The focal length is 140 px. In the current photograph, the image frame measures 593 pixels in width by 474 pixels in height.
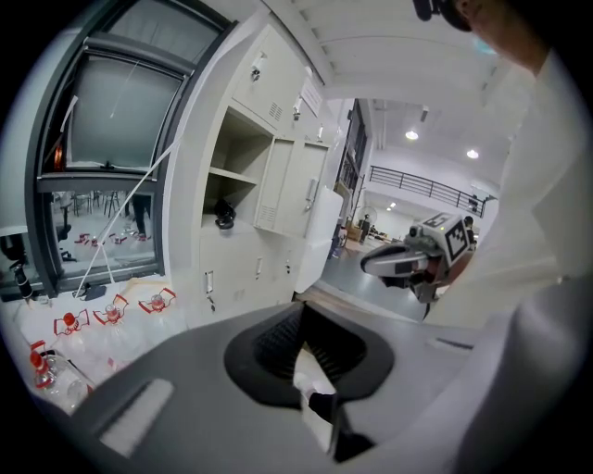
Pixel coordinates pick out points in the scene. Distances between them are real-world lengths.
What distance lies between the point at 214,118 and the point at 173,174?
0.429 meters

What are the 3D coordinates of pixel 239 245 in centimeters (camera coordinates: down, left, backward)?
(4.4, 26.0, -58.7)

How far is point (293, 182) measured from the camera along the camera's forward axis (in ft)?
1.874

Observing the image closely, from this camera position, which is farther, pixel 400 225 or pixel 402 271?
pixel 400 225

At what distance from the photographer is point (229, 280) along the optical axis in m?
0.590

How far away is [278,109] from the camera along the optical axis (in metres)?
0.487

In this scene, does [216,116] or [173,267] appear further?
[173,267]

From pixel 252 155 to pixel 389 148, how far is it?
6933 mm

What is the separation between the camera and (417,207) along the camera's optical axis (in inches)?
186.69

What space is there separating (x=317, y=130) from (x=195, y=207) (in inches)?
33.15

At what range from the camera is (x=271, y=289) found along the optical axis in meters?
0.931

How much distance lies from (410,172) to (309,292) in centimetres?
646.1

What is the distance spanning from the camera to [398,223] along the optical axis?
5093 millimetres

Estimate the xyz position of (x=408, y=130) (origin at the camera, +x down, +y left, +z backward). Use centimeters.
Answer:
(-378.3, -393.7, -353.0)

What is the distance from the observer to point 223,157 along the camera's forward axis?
737mm

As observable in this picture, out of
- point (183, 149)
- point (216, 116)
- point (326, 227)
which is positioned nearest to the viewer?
point (216, 116)

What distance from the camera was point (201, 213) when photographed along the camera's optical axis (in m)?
0.402

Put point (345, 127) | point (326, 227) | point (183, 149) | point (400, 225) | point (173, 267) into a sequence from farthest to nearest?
point (400, 225)
point (345, 127)
point (326, 227)
point (173, 267)
point (183, 149)

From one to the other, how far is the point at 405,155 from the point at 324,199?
6333 millimetres

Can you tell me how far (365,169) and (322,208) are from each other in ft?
16.821

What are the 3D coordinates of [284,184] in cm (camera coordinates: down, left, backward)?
(-22.0, 5.8, -57.7)

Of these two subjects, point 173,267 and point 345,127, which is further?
point 345,127

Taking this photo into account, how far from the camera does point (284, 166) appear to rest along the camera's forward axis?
0.564 meters
